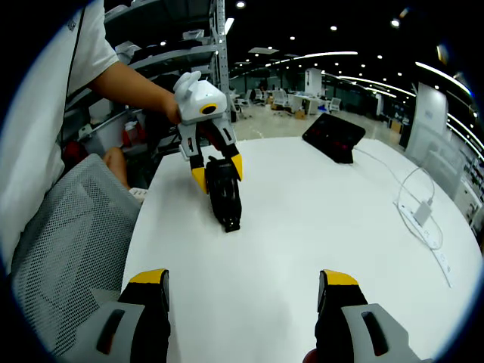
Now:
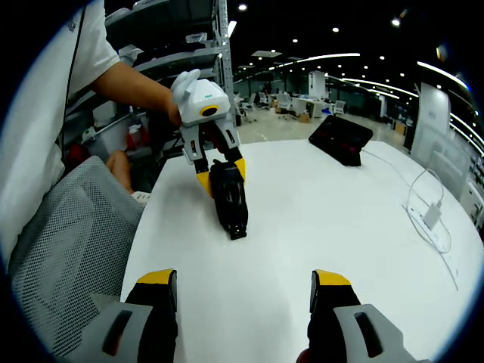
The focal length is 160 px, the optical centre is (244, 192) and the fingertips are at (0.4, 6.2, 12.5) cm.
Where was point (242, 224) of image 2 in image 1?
[236, 218]
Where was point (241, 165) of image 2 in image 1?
[238, 162]
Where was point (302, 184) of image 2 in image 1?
[296, 181]
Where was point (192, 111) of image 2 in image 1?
[193, 109]
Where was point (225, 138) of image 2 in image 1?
[222, 135]
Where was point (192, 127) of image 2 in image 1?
[191, 125]
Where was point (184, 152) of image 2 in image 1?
[181, 149]
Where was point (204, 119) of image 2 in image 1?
[203, 118]
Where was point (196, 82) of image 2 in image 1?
[197, 83]
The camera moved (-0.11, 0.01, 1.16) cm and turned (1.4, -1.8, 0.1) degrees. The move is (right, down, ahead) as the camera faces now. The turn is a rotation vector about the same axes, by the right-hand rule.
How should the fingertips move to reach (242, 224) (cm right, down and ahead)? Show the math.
Same point in image 1: (236, 218)
Lens distortion: small
With the camera's turn undone = (236, 218) rotated by (-1.4, 1.8, -0.1) degrees = (241, 222)
Parallax in y = 222 - 224 = -2 px, too small to triangulate
Depth: about 22.9 cm
Right of the camera = (x - centre x) * depth / focal length = (242 - 244) * 22.9 / 160 = -0.3 cm
Down from the camera = (y - centre y) * depth / focal length = (224 - 192) * 22.9 / 160 = 4.6 cm
From the fingertips = (right, down, depth) - fingertips = (-0.3, 4.6, 22.9) - (0.4, 6.2, 12.5) = (-0.7, -1.6, 10.4) cm
Between the fingers? no
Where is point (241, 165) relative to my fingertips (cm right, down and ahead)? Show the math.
Same point in image 1: (238, 162)
Lens distortion: small
With the camera's turn undone = (238, 162) rotated by (-1.4, 1.8, -0.1) degrees = (243, 166)
Parallax in x = 243 - 241 = 2 px, too small to triangulate
Depth: about 27.0 cm
Right of the camera = (x - centre x) * depth / focal length = (241 - 244) * 27.0 / 160 = -0.5 cm
Down from the camera = (y - centre y) * depth / focal length = (165 - 192) * 27.0 / 160 = -4.6 cm
From the fingertips = (right, down, depth) - fingertips = (-0.5, -4.6, 27.0) - (0.4, 6.2, 12.5) = (-0.9, -10.8, 14.5) cm
Between the fingers? no
